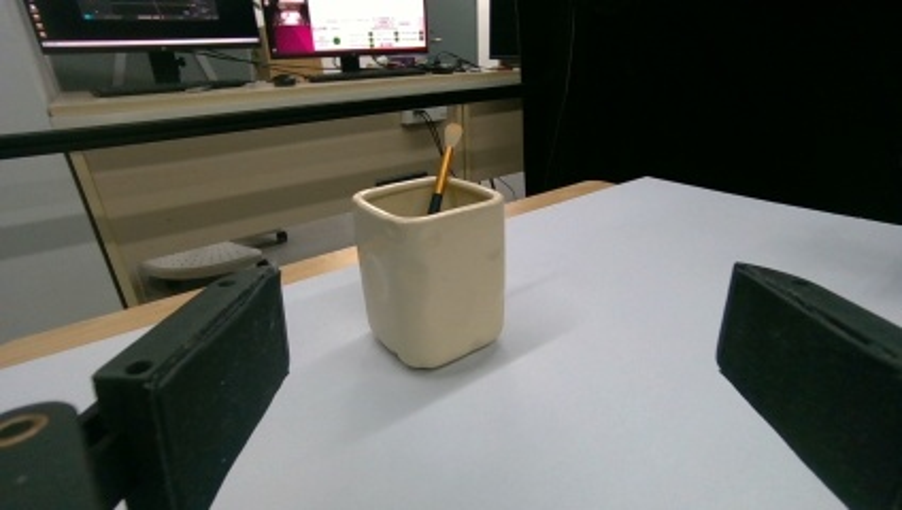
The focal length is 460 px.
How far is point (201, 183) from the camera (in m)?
1.296
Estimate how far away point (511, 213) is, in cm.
65.5
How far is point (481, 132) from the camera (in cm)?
177.4
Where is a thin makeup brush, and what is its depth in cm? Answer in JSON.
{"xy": [452, 130], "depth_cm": 33.0}
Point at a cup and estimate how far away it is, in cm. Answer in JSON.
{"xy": [430, 256], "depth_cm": 26.9}
